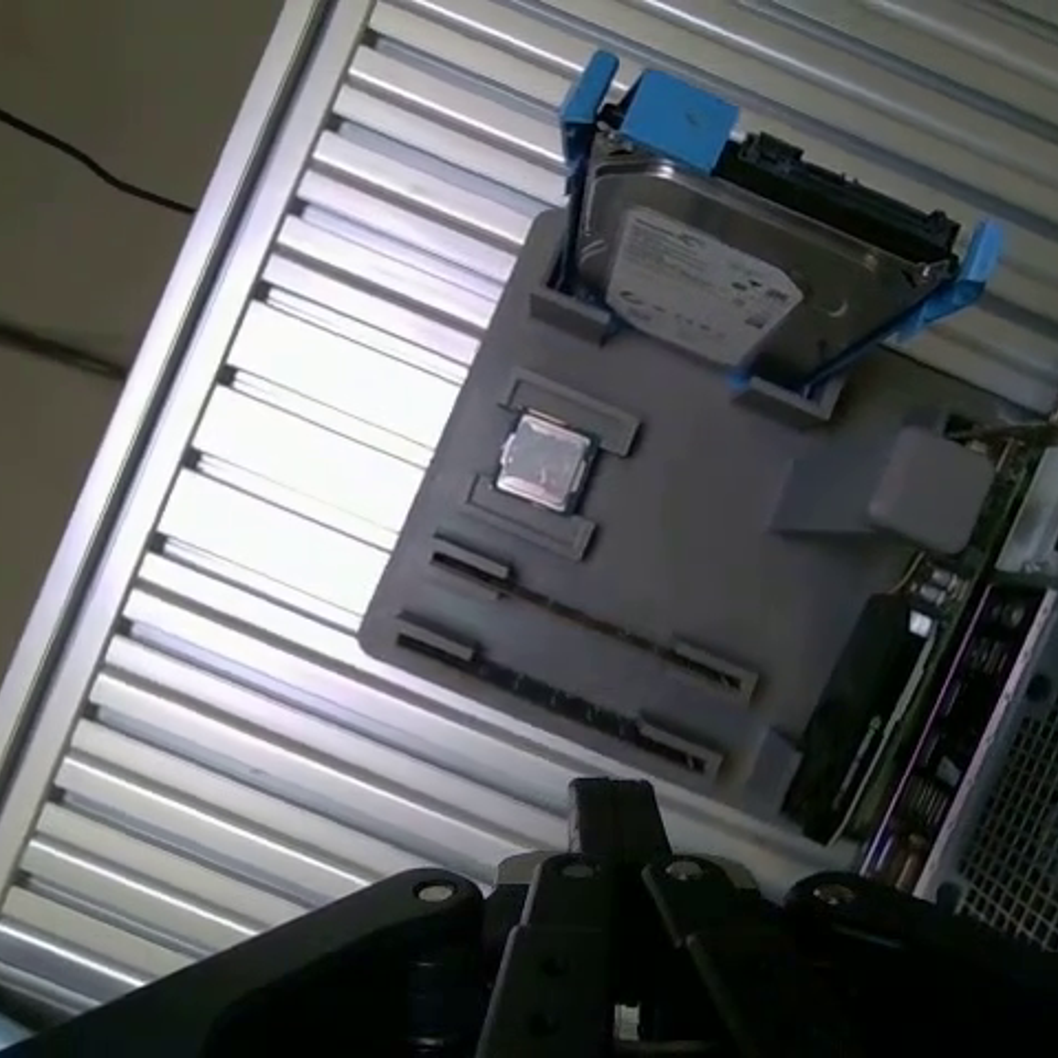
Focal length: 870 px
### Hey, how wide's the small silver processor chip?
1.4 inches wide.

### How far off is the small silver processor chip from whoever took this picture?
That's 14.1 inches.

